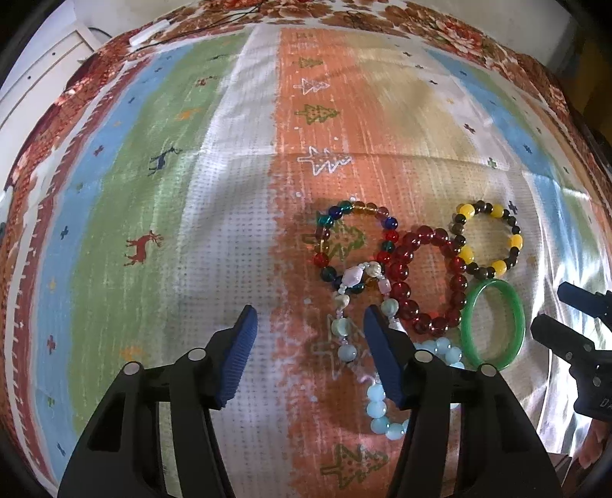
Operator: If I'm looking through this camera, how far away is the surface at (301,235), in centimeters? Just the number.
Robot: 15
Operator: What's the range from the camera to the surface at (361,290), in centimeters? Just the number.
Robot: 14
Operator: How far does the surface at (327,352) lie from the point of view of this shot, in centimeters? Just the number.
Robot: 12
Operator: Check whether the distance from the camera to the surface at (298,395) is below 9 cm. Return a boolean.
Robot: false
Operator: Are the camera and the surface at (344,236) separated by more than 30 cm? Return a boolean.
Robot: false
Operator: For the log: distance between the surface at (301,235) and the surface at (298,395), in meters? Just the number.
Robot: 0.10
